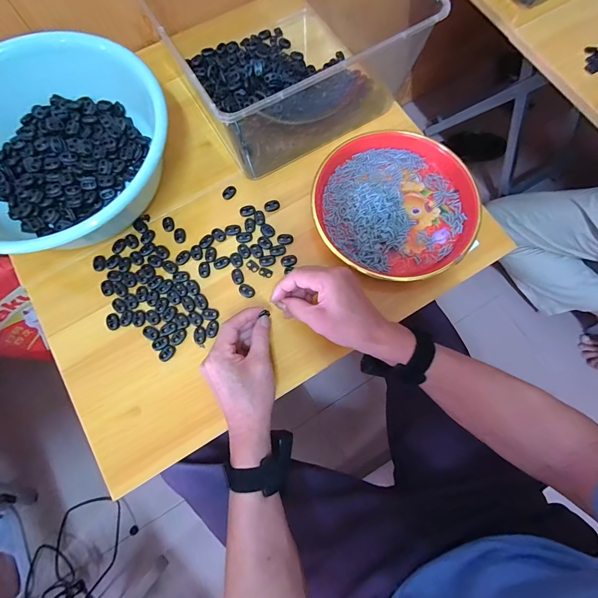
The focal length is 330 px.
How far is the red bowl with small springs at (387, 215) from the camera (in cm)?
45.8
